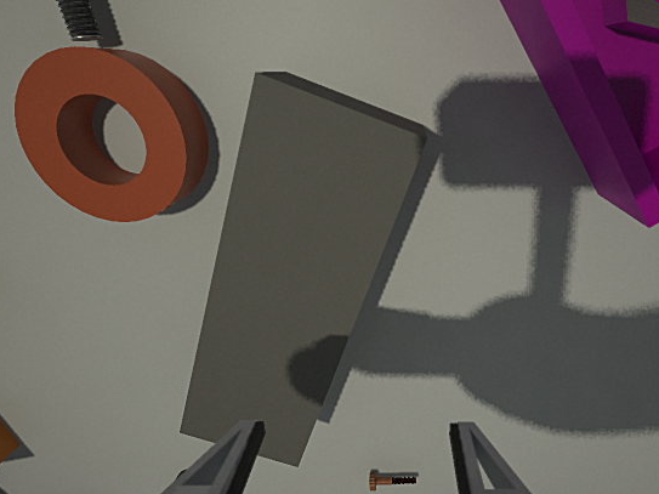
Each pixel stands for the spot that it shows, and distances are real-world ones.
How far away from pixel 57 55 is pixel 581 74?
0.545 feet

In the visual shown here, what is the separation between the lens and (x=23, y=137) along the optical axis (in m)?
0.172

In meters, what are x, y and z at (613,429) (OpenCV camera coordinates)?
(0.148, 0.095, 0.200)

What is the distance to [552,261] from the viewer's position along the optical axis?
0.172 metres

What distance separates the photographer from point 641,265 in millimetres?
166

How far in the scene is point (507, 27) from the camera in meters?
0.144

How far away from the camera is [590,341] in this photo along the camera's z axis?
0.184m

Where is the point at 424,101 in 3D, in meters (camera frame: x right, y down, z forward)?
(0.037, -0.055, 0.158)

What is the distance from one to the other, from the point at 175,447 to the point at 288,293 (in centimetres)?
15.2

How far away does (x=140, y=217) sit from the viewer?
0.176m

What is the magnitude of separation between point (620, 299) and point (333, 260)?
0.430 feet

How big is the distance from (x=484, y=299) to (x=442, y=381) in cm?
5.1

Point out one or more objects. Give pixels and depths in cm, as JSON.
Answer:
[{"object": "nut", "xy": [654, 18], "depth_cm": 11.9}, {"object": "bolt", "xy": [387, 481], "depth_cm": 23.0}, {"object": "block", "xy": [295, 256], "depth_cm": 15.4}]

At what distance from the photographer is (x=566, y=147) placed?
155mm

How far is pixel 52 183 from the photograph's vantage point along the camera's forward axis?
177 mm
